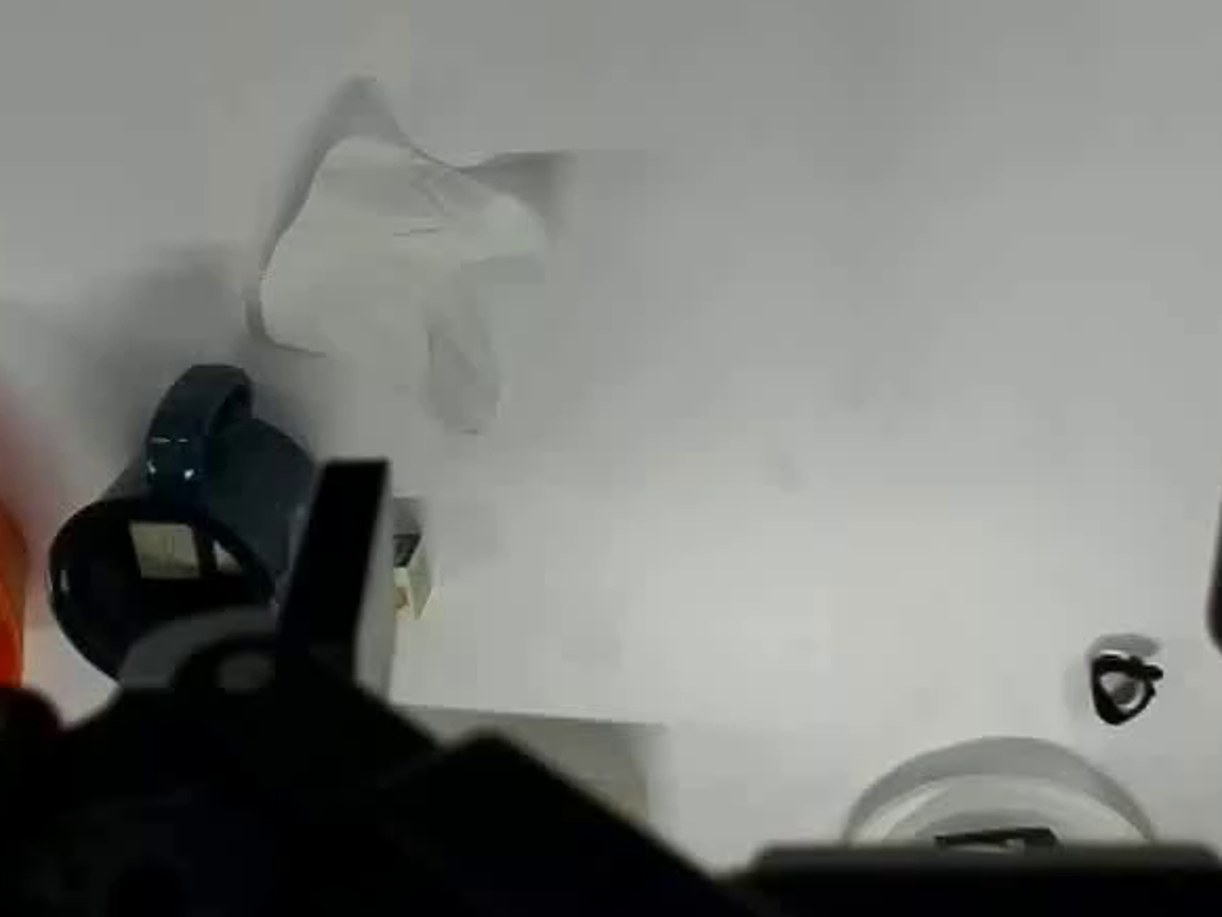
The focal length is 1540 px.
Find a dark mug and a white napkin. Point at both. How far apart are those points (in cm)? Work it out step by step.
Dark mug: at (179, 549), depth ≈ 70.2 cm
White napkin: at (402, 255), depth ≈ 67.1 cm
Difference across the image ≈ 16.9 cm
Depth difference = 70.2 - 67.1 = 3.1 cm
Distance = sqrt(difference across the image^2 + depth difference^2) = sqrt(16.9^2 + 3.1^2) = 17.2 cm
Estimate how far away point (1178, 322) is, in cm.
62.3
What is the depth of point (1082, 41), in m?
0.587
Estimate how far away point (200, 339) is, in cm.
71.0
